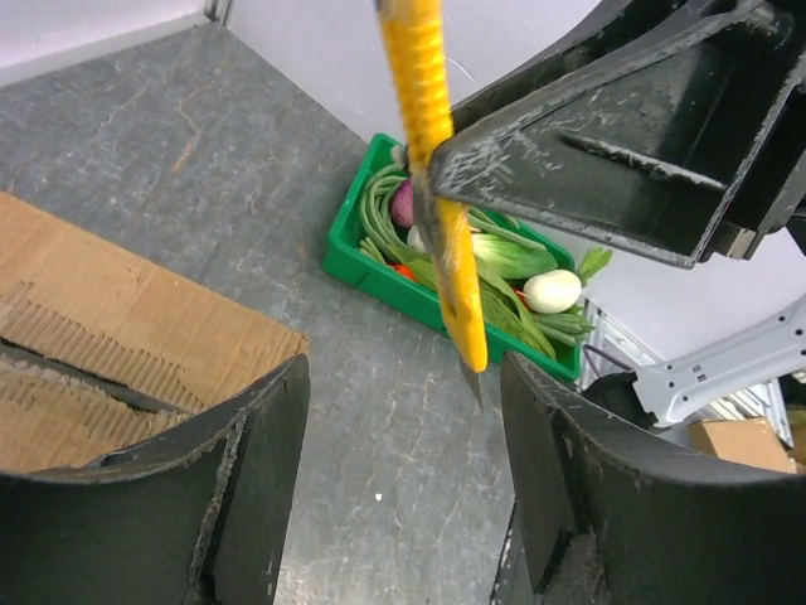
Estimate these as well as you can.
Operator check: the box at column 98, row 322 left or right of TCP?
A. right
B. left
B. left
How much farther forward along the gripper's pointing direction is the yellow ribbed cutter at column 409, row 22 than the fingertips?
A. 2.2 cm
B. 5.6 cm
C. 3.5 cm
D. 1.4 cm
C. 3.5 cm
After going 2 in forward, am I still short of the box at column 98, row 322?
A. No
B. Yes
B. Yes
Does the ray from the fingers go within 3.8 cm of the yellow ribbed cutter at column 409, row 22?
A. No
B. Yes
A. No
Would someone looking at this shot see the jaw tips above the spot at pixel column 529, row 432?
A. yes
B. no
A. yes
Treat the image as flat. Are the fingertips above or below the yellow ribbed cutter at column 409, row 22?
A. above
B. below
B. below
